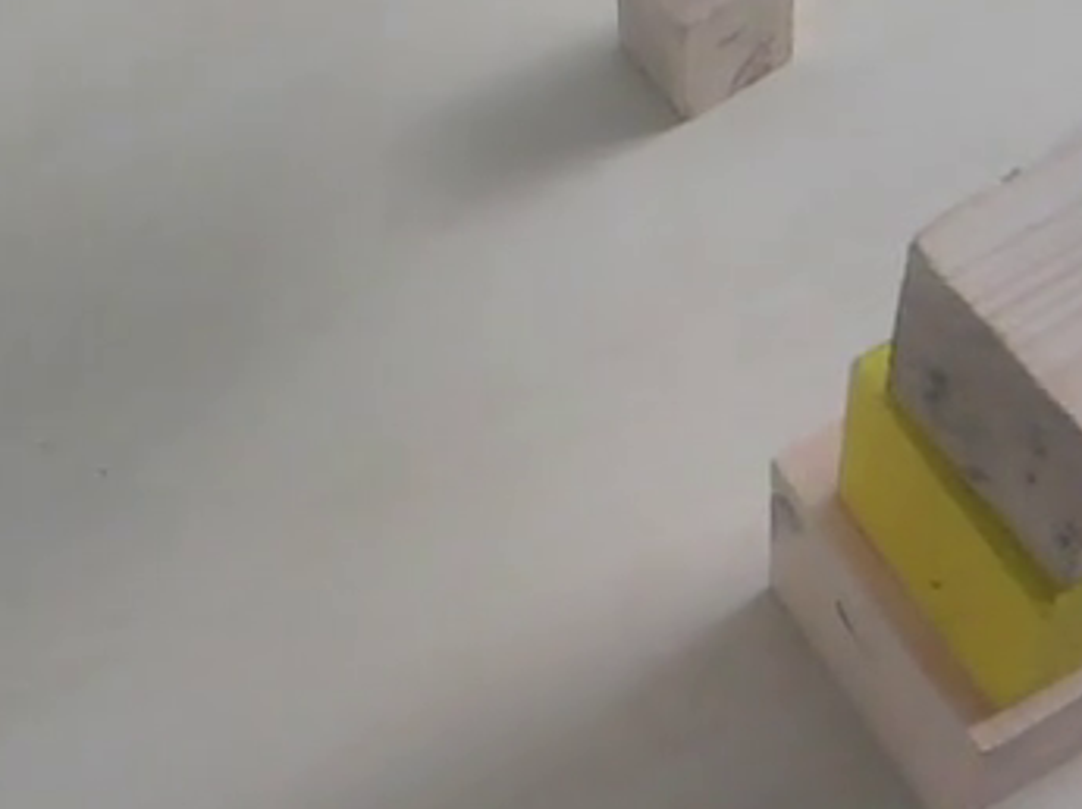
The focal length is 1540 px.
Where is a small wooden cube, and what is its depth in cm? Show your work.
Location: (704, 1)
Endpoints: (619, 26), (791, 26)
Span in the image = 791 - 619 = 172 px
Actual span ≈ 5.2 cm
Distance from the camera = focal length * actual span / span in the image = 1540 * 5.2 / 172 = 46.6 cm
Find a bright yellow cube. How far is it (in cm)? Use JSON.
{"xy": [1023, 628], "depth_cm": 27.7}
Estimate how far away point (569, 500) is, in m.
0.442
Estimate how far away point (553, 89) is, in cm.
49.5
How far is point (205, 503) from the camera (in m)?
0.459
